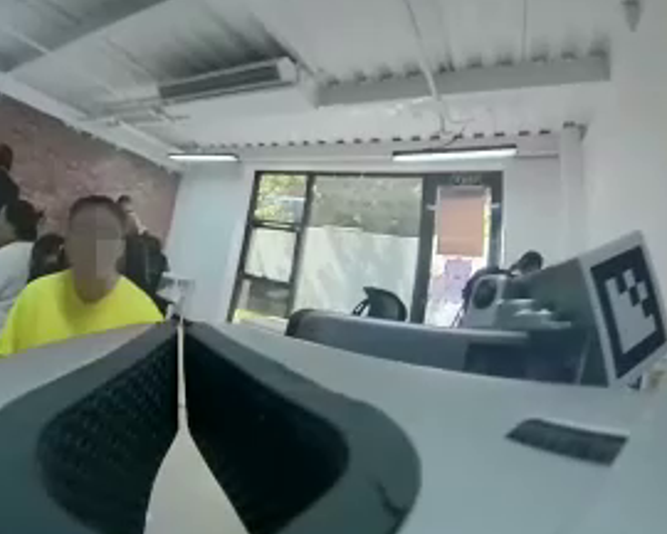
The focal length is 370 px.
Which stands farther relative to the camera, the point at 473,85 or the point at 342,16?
the point at 473,85

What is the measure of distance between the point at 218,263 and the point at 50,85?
352.0 cm

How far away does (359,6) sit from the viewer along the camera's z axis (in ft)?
7.11

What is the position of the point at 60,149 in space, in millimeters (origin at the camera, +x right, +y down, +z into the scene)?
(-3368, -1308, 3684)

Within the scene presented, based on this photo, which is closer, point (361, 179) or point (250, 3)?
point (250, 3)

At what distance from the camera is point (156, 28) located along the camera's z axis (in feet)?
7.70

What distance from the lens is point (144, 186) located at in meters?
5.13

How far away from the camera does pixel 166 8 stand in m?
1.87

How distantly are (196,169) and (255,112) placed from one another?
108.99 inches

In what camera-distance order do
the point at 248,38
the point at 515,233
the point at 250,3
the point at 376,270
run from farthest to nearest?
the point at 376,270 → the point at 515,233 → the point at 248,38 → the point at 250,3

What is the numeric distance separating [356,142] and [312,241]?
60.43 inches

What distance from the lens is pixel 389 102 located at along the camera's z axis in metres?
3.23

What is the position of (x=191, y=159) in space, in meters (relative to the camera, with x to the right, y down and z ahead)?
(-1.977, -1.480, 4.950)

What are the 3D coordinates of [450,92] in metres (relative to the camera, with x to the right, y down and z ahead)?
(1.052, -1.355, 3.027)

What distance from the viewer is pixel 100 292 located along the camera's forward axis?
40.44 inches

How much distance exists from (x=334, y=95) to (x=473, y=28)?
1.39 m

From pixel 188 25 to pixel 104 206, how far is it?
221.3cm

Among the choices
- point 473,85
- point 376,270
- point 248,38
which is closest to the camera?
point 248,38

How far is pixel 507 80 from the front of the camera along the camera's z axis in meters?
2.88

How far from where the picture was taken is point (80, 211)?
95.6 cm

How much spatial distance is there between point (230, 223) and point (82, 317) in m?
4.67

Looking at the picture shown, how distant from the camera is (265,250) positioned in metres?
5.75

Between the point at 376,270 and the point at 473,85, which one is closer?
the point at 473,85
